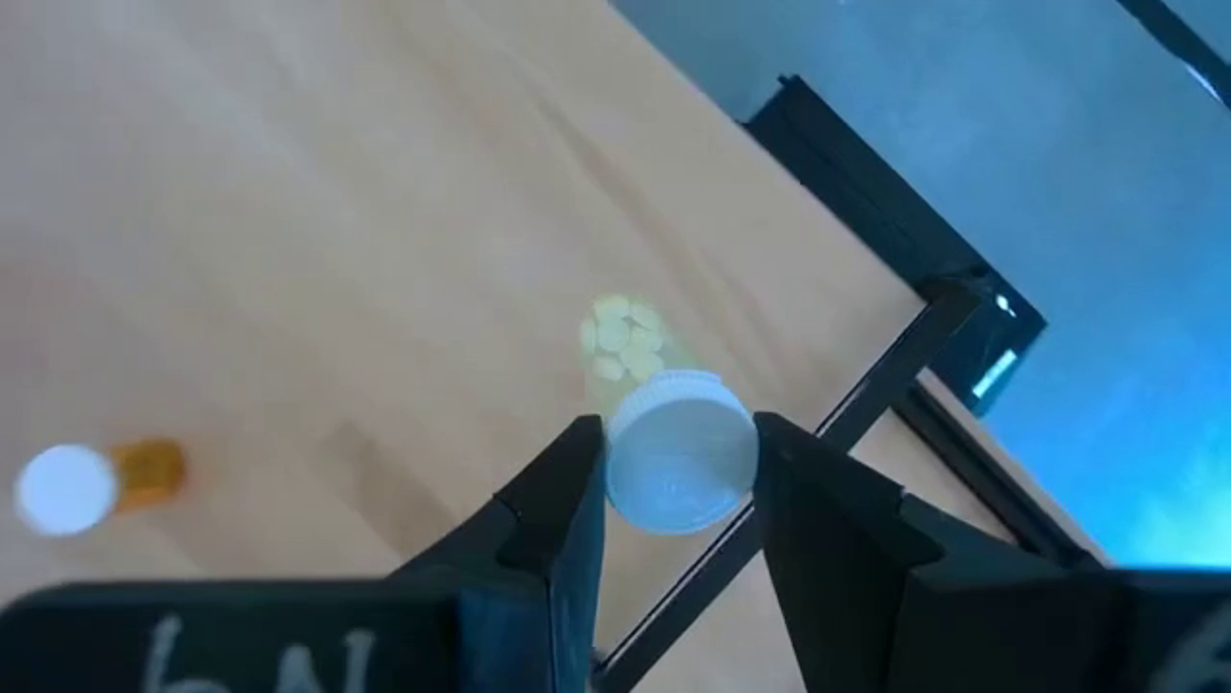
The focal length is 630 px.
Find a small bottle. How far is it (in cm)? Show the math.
Location: (83, 482)
Edge pixels: (97, 450), (102, 521)
Size in pixels = √((102 - 97)² + (521 - 450)²) = 71 px
Real size ≈ 3.7 cm
Distance from the camera = focal length × real size / size in pixels = 630 × 3.7 / 71 = 32.8 cm
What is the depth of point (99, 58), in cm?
25.0
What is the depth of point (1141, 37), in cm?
125.0
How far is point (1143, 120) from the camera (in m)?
1.244
